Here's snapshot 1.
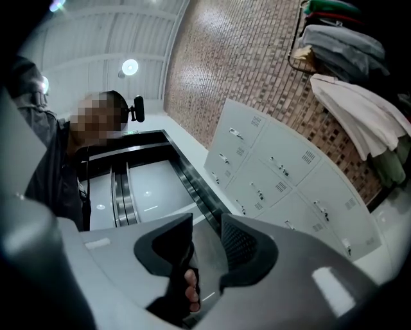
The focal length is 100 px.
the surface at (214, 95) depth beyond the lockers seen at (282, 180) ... 0.811m.
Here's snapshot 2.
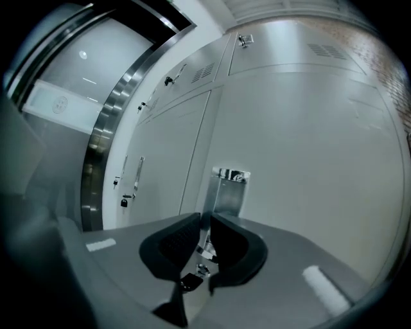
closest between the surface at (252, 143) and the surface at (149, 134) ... The surface at (252, 143).
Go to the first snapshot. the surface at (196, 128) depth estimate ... 1.989m.
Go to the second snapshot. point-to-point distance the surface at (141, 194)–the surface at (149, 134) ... 0.196m.
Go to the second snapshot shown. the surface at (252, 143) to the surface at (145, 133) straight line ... 0.386m.
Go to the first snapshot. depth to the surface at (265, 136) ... 0.647m.
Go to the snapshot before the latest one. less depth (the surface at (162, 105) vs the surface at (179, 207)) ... The surface at (179, 207).
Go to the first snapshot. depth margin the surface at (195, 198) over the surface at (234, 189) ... 0.232m.
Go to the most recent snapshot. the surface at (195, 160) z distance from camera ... 0.151m.
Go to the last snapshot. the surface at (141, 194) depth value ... 0.253m.
